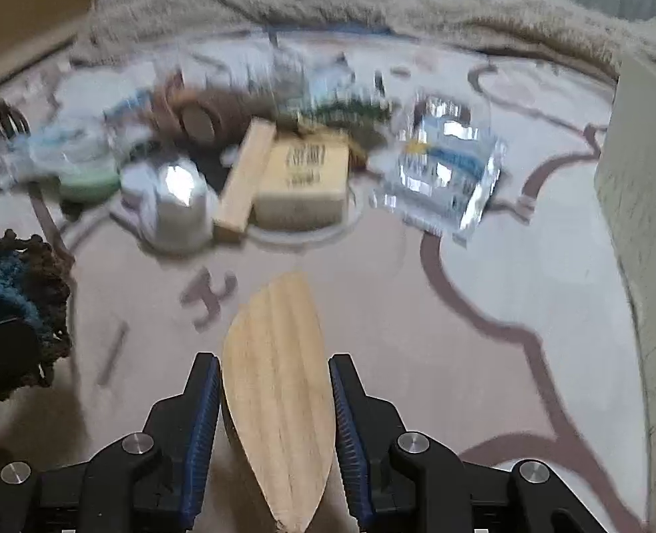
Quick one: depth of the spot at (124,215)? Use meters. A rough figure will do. 0.25 m.
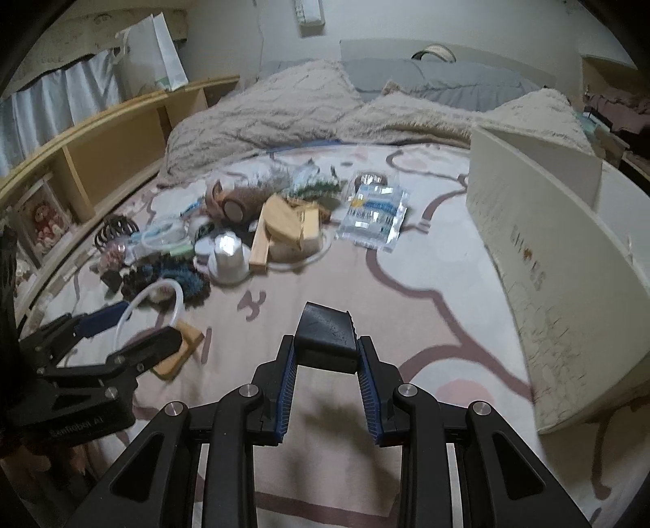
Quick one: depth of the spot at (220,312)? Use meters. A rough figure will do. 0.22 m.
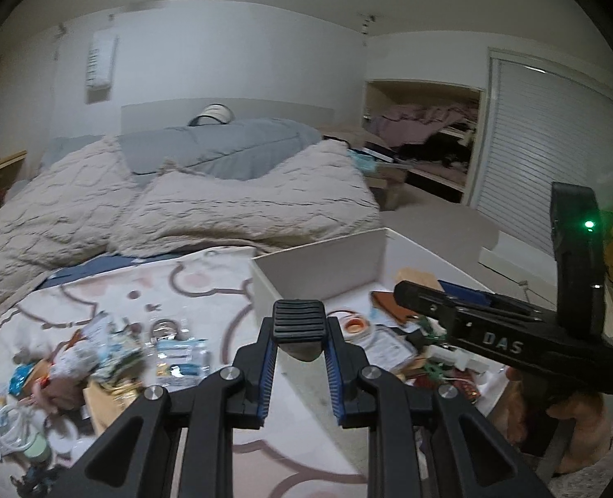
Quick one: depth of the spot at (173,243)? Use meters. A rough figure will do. 0.49 m.
